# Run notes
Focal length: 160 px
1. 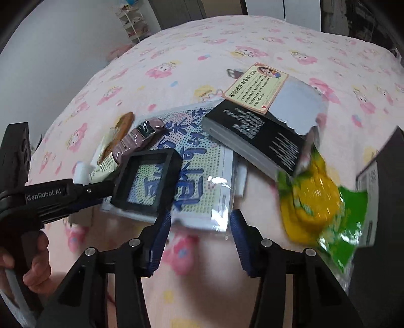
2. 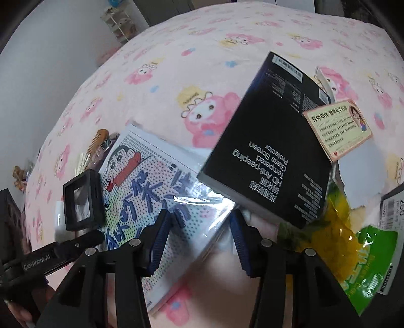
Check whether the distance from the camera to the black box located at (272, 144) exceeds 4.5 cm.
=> Yes
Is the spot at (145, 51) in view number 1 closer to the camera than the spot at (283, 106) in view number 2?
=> No
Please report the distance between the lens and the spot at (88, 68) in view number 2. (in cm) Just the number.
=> 122.3
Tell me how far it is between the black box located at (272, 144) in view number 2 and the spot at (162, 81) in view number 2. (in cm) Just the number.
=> 22.7
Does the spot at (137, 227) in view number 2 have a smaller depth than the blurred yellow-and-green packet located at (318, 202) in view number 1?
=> No
